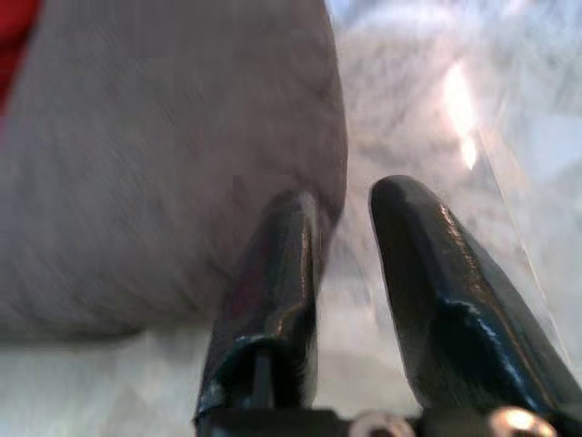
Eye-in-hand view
In the real scene, the spot at pixel column 71, row 206 and the spot at pixel column 557, row 231 are separated by 0.874 meters, point to point.
From the lens, the spot at pixel column 78, row 182 is about 0.209 meters away.
The depth gap between the spot at pixel column 71, row 206 and the farther spot at pixel column 557, row 231 is 0.551 meters.
The distance separating the spot at pixel column 78, row 182 and the spot at pixel column 306, row 53 is roughly 0.167 meters.
The range from the camera to the spot at pixel column 221, row 211 is 0.194 meters.
The estimated depth of the spot at pixel column 113, row 188 from the camera is 0.202 meters.
In camera coordinates, the spot at pixel column 306, row 53 has a depth of 0.253 meters.
The z-distance from the camera to the spot at pixel column 412, row 165 is 0.851 meters.
